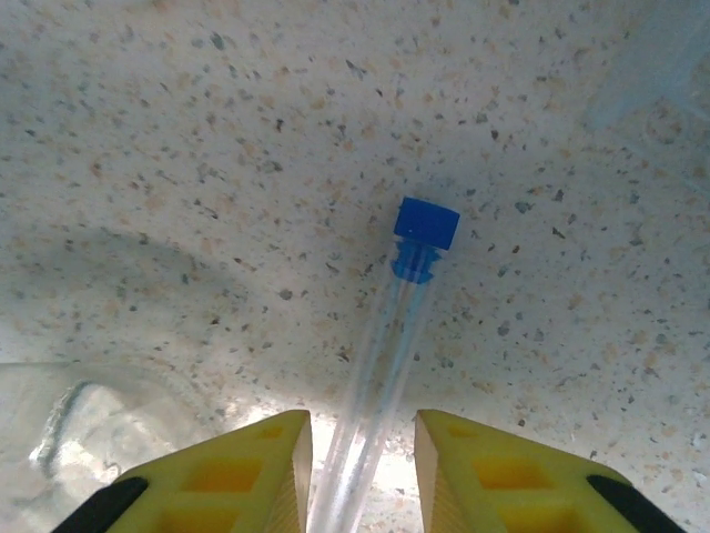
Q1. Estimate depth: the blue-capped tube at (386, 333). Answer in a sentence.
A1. In camera coordinates, the blue-capped tube at (386, 333) has a depth of 12 cm.

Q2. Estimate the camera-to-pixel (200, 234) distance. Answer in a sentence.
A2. Along the camera's viewing axis, pixel (200, 234) is 13 cm out.

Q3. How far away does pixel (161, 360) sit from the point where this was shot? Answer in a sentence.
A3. The camera sees pixel (161, 360) at a depth of 13 cm.

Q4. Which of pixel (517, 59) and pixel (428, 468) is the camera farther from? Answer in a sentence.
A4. Seen from the camera, of pixel (517, 59) and pixel (428, 468) the further one is pixel (517, 59).

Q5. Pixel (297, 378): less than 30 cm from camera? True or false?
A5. True

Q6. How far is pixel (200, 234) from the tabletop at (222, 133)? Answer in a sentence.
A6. Taking depth into account, pixel (200, 234) and the tabletop at (222, 133) are 3 cm apart.

